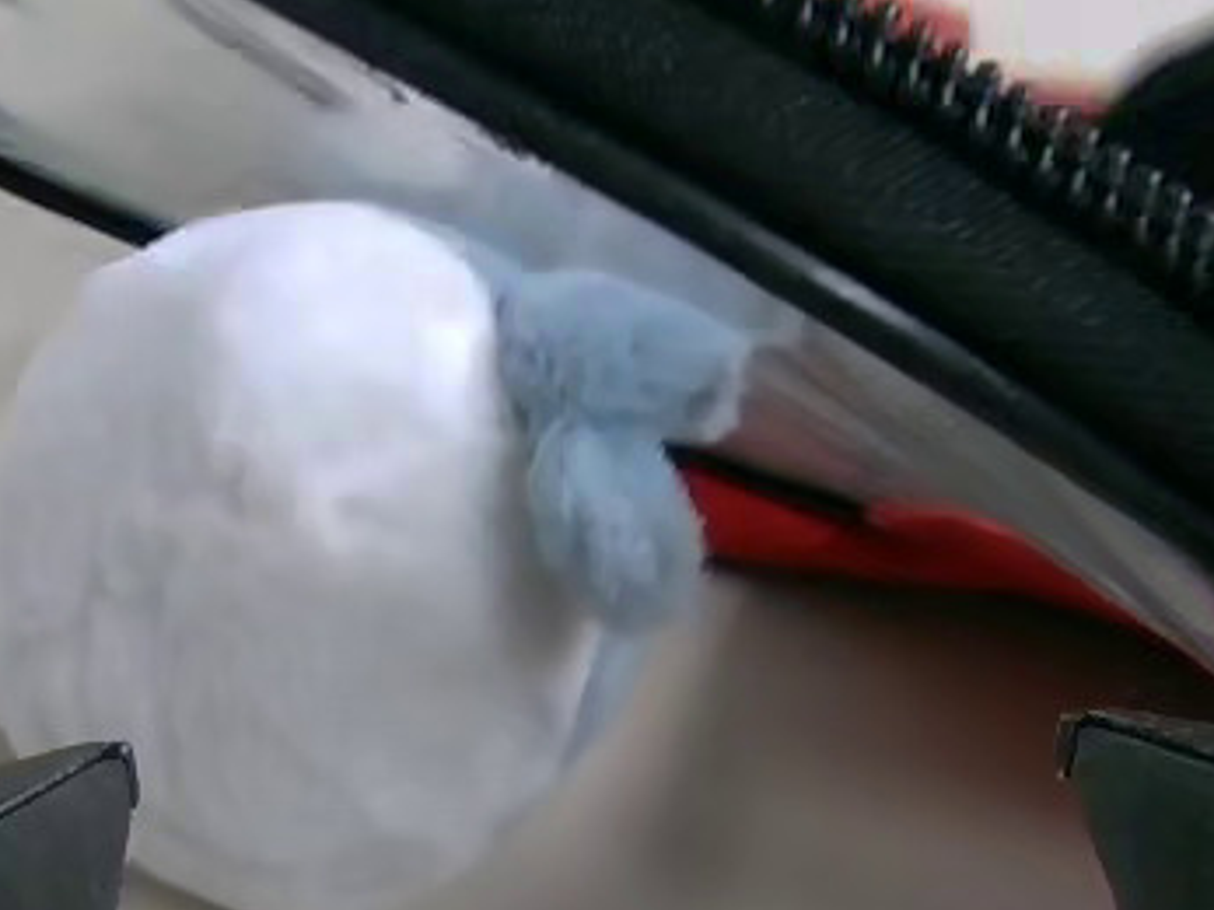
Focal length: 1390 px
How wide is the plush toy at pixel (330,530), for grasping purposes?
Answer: Edge to edge, the plush toy at pixel (330,530) spans 0.059 m.
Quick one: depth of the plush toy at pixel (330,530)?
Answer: The camera is separated from the plush toy at pixel (330,530) by 0.108 m.
